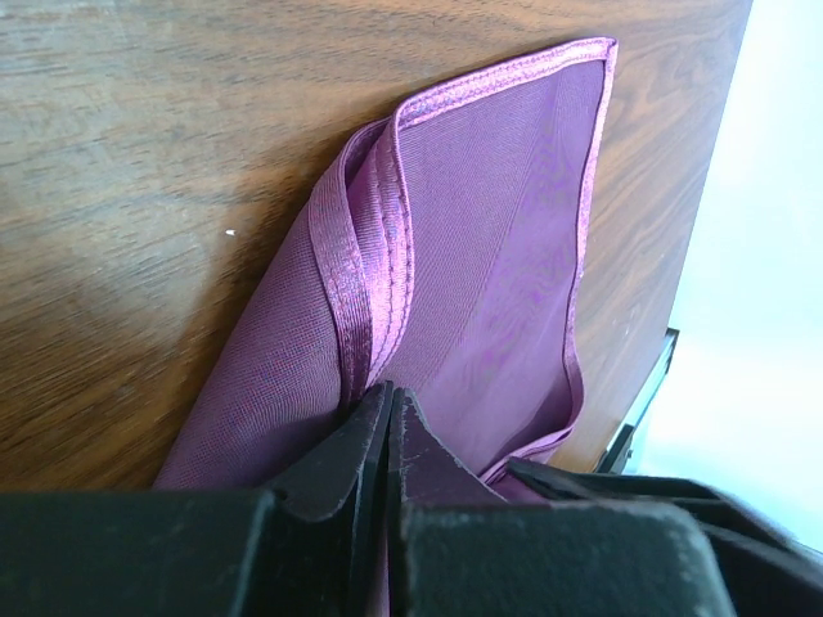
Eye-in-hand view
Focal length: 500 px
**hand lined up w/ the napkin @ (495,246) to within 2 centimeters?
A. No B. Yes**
A

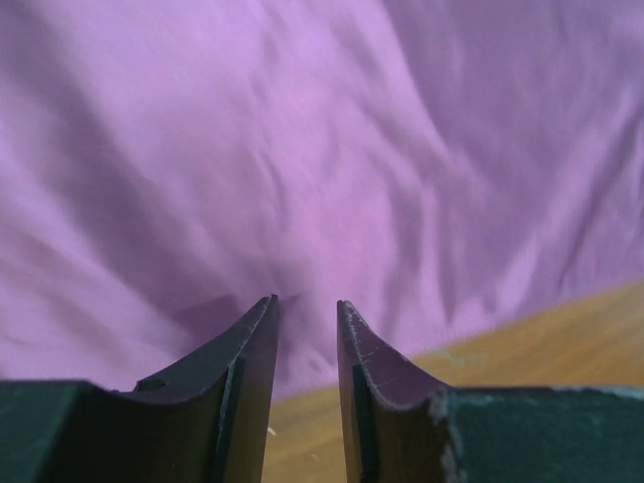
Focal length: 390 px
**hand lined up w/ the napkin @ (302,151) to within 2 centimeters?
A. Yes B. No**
B

